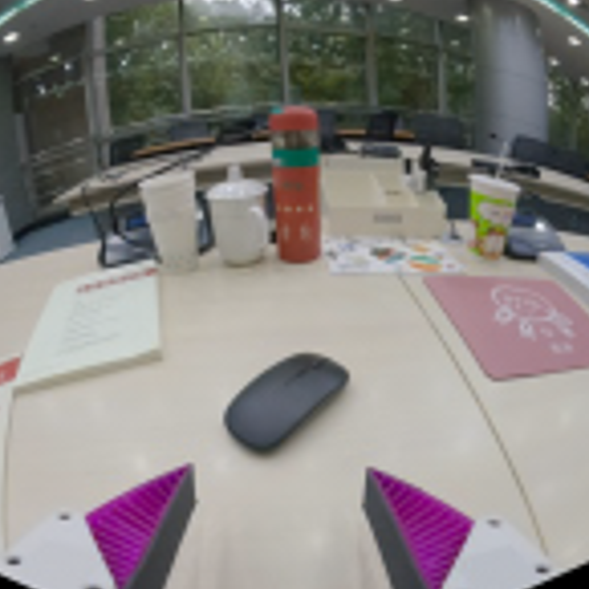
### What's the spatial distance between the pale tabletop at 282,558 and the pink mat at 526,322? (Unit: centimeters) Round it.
38 centimetres

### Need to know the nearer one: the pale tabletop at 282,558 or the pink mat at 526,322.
The pale tabletop

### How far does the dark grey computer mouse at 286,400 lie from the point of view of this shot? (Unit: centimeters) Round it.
26 centimetres

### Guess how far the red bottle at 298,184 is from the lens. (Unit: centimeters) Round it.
46 centimetres

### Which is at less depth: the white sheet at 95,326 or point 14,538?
Point 14,538

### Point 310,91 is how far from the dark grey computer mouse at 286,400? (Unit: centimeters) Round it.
542 centimetres

